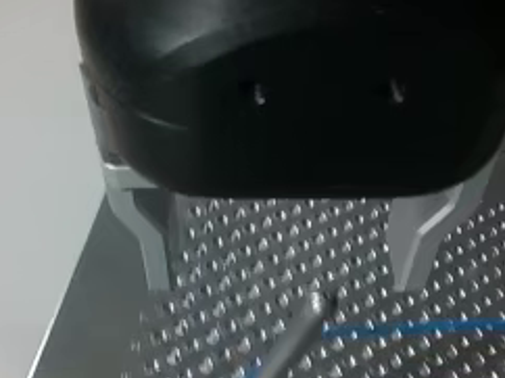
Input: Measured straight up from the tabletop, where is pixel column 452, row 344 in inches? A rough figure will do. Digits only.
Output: 0
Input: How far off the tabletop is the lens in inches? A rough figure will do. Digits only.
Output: 13
